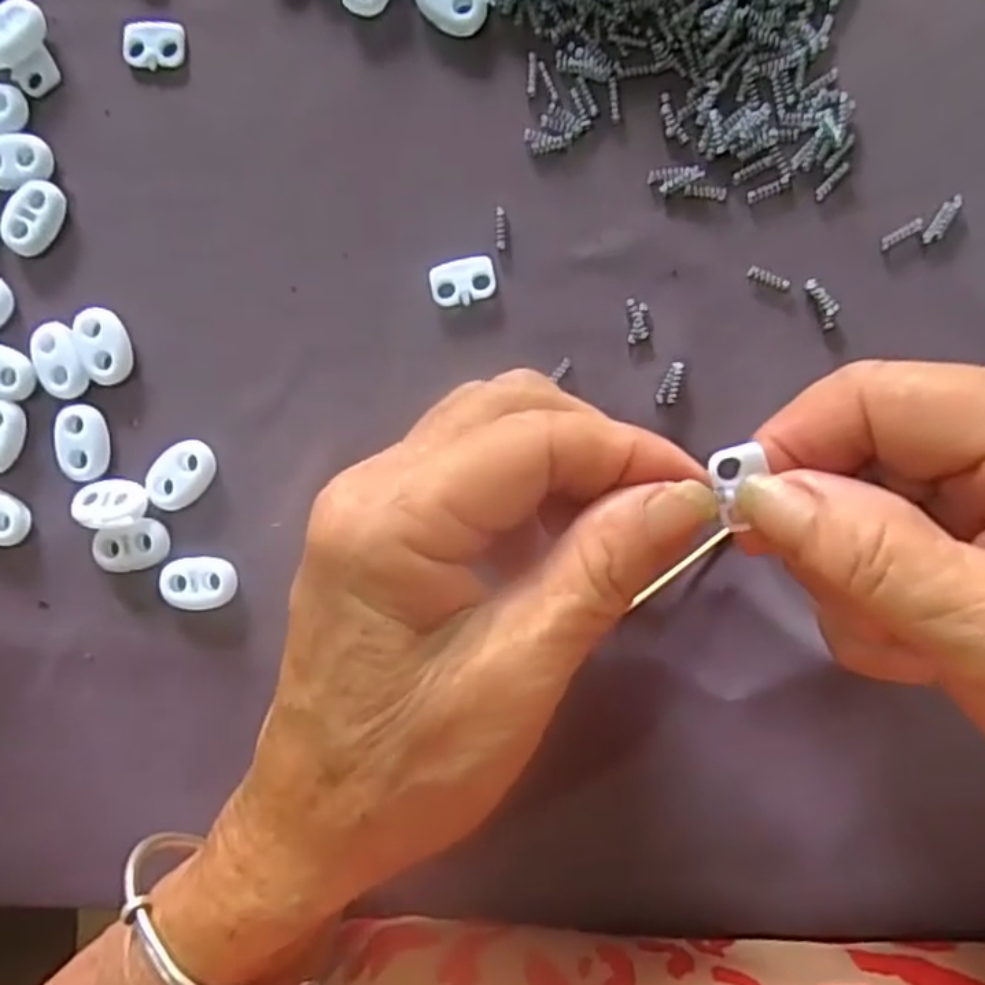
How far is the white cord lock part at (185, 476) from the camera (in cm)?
25.0
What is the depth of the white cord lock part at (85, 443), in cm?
25.1
